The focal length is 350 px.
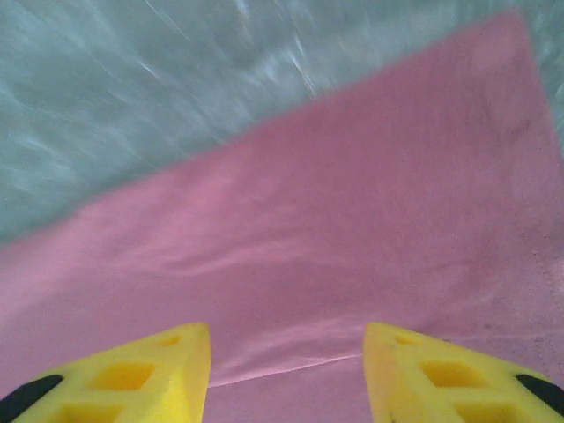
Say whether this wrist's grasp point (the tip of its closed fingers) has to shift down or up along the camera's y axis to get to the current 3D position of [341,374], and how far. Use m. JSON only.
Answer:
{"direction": "down", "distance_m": 0.053}

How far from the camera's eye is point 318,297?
176mm

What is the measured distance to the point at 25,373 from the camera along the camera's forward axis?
22.0cm

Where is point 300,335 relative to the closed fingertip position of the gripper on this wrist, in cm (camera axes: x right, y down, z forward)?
(0.8, 3.2, 8.9)

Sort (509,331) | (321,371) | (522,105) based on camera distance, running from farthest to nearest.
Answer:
1. (321,371)
2. (509,331)
3. (522,105)

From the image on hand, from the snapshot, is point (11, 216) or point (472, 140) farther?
point (11, 216)

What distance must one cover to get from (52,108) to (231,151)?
0.098 meters

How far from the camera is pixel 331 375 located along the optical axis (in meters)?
0.184

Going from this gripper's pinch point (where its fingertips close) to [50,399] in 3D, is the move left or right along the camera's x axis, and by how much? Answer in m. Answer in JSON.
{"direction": "left", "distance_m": 0.040}

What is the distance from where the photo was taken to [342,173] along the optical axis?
0.160 m

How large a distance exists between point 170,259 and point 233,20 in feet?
0.400

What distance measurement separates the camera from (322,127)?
0.157m

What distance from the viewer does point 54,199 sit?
188 mm

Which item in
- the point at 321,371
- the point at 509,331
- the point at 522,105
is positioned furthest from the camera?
the point at 321,371

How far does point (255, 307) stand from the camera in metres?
0.183

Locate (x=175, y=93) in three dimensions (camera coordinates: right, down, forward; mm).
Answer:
(-53, -55, 165)

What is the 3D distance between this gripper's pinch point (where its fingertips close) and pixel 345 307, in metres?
0.088

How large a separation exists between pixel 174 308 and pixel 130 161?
0.083 metres

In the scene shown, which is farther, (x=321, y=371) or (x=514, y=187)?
(x=321, y=371)

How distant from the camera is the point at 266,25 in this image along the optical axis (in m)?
0.151

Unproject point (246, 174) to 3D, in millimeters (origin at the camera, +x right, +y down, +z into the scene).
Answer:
(-19, -17, 168)

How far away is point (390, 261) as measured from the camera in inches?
6.52

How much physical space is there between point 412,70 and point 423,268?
9.0 cm

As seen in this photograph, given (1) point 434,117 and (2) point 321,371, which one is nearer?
(1) point 434,117

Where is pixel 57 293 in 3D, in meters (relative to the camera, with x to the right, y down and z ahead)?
(-0.135, 0.050, 0.202)

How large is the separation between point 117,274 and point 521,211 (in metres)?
0.206

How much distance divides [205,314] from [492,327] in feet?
0.477
